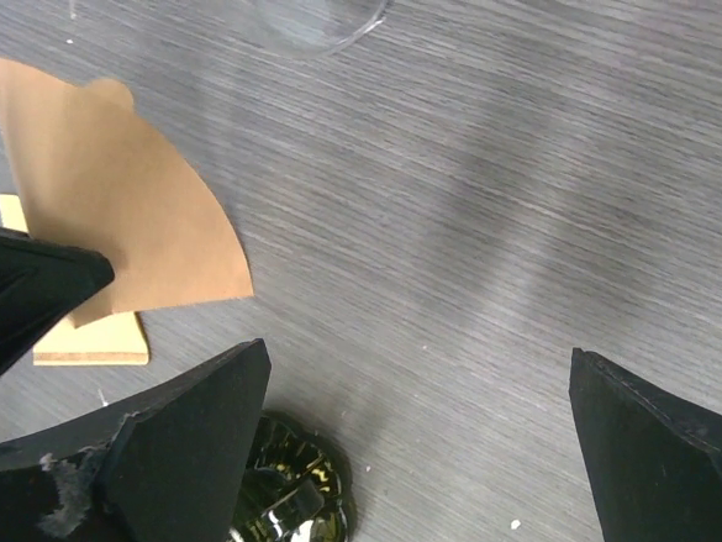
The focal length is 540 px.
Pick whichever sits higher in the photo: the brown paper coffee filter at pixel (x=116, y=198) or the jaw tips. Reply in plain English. In the photo, the brown paper coffee filter at pixel (x=116, y=198) appears higher than the jaw tips.
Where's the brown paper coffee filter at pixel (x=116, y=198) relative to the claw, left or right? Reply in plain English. Measured against the claw, the brown paper coffee filter at pixel (x=116, y=198) lies left.
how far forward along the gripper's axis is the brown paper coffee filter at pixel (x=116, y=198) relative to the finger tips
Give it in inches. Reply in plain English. Along the gripper's pointing direction, the brown paper coffee filter at pixel (x=116, y=198) lies ahead of the fingertips by 4.0 inches.
